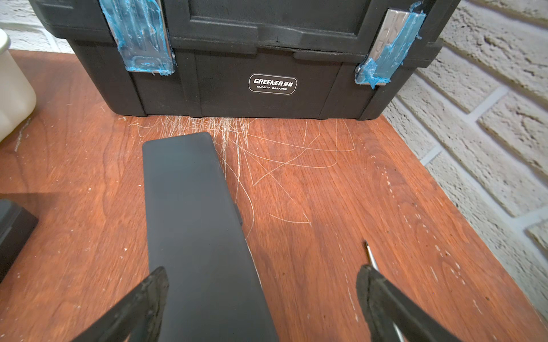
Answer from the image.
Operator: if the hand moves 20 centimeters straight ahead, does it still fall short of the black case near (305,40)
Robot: no
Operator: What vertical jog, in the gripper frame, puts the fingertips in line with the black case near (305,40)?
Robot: 10.8 centimeters up
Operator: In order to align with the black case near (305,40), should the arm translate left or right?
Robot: right
